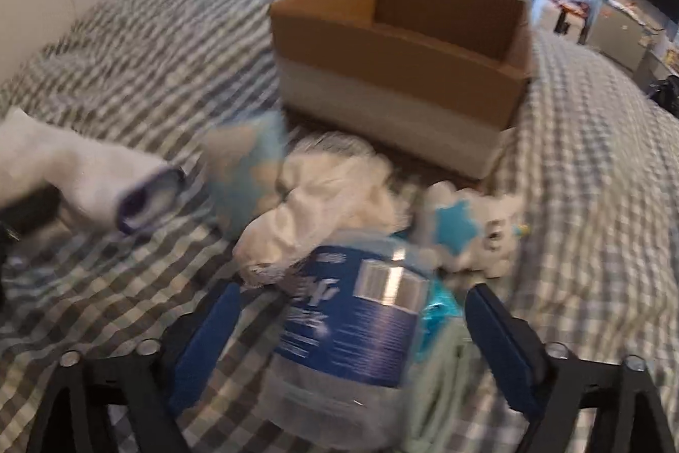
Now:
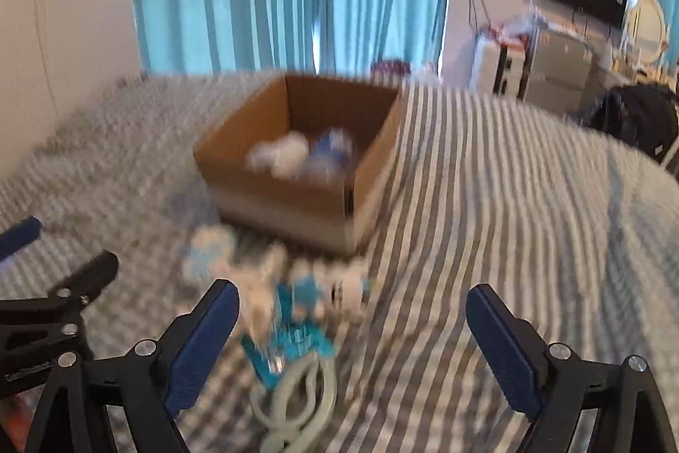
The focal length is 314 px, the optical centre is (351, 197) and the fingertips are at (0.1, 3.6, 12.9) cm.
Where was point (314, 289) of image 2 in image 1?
[464, 218]
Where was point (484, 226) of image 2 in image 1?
[616, 179]
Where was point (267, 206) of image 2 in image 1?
[373, 95]
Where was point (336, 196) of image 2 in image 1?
[511, 89]
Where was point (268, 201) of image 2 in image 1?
[378, 88]
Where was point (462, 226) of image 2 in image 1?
[596, 173]
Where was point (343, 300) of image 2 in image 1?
[503, 240]
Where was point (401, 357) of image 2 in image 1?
[550, 332]
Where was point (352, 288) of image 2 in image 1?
[509, 228]
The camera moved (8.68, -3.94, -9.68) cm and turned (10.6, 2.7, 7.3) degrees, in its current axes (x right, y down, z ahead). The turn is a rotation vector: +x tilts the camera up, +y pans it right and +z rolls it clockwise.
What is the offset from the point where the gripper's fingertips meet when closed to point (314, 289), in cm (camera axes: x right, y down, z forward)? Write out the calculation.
Match in image 1: (464, 218)
Lens distortion: small
Corrected for the turn = (464, 218) rotated by (-10.6, -2.7, -7.3) degrees = (456, 263)
Parallax in x = 456 - 314 = 142 px
Pixels from centre = 456 - 351 = 105 px
Depth = (focal length * move right - pixels from centre * move ahead) / parallax = (314 * 8.68 - 105 * (-9.68)) / 142 = (2725.52 - (-1016.4)) / 142 = 3741.92 / 142 = 26.4 cm
Right of the camera ≈ -3.2 cm
Down from the camera ≈ 8.0 cm
From the fingertips = (right, down, depth) - fingertips = (-3.2, 8.0, 26.4) - (0.1, 3.6, 12.9) = (-3.3, 4.4, 13.5) cm
Is that point where the fingertips would close? no
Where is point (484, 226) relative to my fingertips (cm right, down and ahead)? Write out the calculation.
Match in image 1: (616, 179)
Lens distortion: too large to triangulate
Estimated depth ≈ 32.2 cm
Right of the camera ≈ 14.6 cm
Down from the camera ≈ 3.2 cm
From the fingertips = (right, down, depth) - fingertips = (14.6, 3.2, 32.2) - (0.1, 3.6, 12.9) = (14.5, -0.4, 19.3) cm
Is that point where the fingertips would close? no
